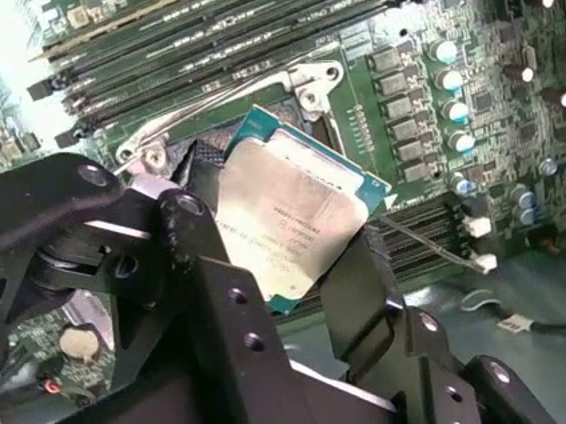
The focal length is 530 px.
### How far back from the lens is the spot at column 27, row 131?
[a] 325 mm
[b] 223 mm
[b] 223 mm

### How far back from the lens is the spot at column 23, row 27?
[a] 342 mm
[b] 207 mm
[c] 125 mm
[b] 207 mm

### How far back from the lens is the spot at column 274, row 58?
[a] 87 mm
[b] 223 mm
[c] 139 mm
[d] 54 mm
[b] 223 mm

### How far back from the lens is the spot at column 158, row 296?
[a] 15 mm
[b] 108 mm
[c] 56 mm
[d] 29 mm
[b] 108 mm

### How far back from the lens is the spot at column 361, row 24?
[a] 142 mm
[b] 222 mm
[b] 222 mm

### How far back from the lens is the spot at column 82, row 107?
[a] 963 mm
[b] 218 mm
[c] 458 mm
[b] 218 mm

